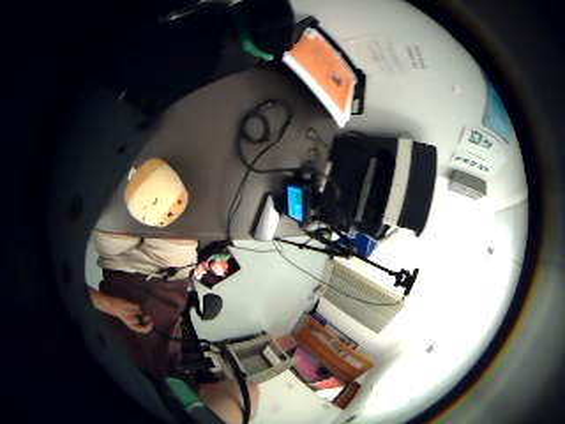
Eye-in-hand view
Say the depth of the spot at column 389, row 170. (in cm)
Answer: ~66.1 cm
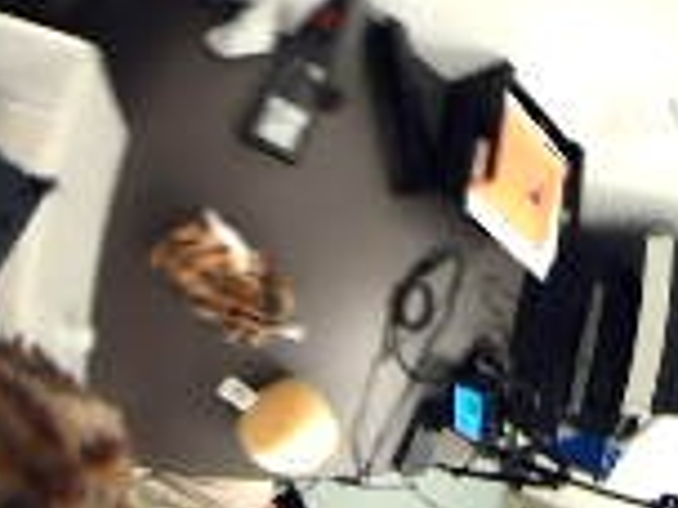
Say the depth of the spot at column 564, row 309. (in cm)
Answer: ~94.8 cm
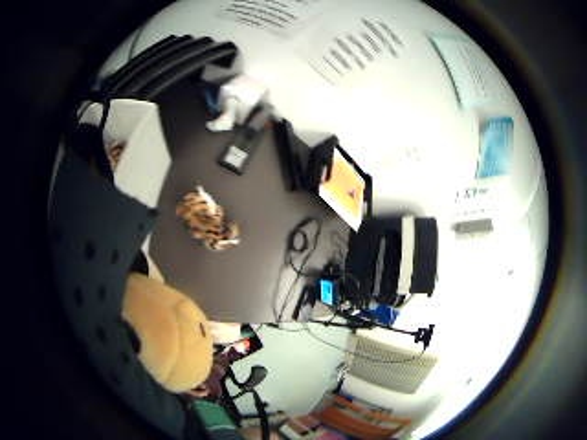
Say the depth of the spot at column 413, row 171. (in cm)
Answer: ~54.2 cm
